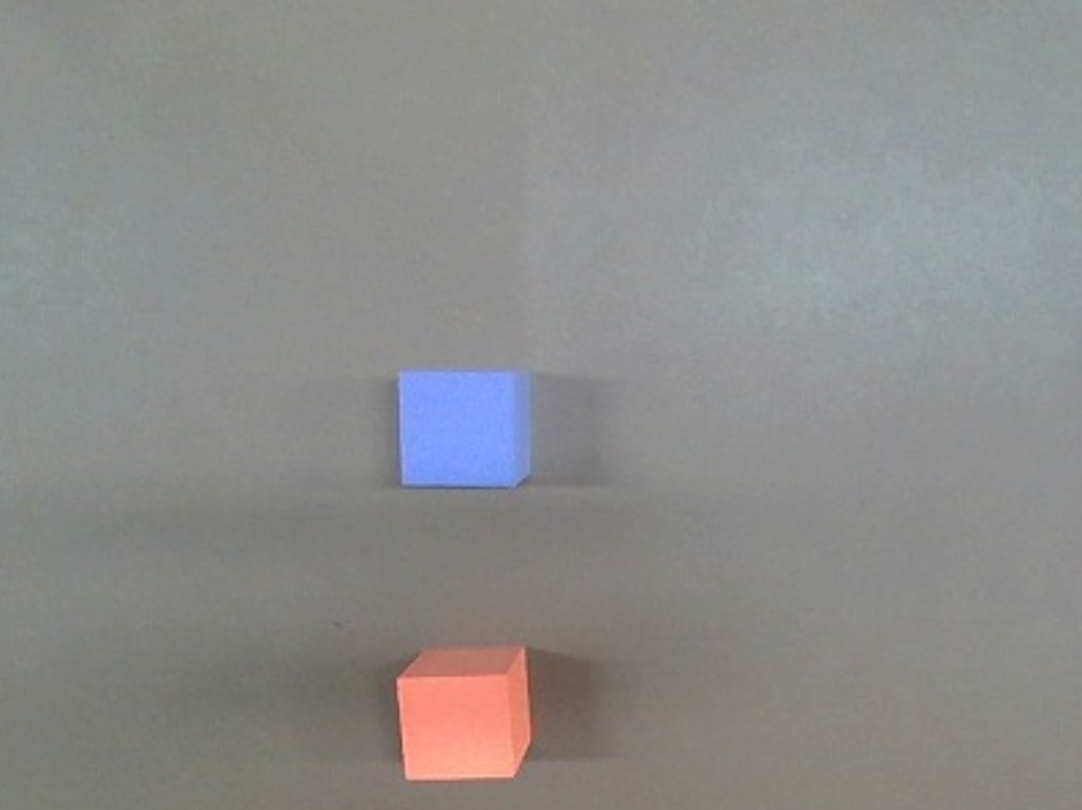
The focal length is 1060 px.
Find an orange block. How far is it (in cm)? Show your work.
Pixel: (458, 694)
Edges: (464, 648), (464, 778)
Apparent size = 778 - 648 = 130 px
Physical size: about 7.5 cm
Distance from the camera = focal length * physical size / apparent size = 1060 * 7.5 / 130 = 61.2 cm
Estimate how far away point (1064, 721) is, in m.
0.64
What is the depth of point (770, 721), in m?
0.64
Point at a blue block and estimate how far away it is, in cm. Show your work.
Pixel: (466, 419)
Edges: (464, 484), (467, 372)
Apparent size = sqrt((467 - 464)^2 + (484 - 372)^2) = 112 px
Physical size: about 5.8 cm
Distance from the camera = focal length * physical size / apparent size = 1060 * 5.8 / 112 = 54.9 cm
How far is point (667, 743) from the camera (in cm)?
64.5
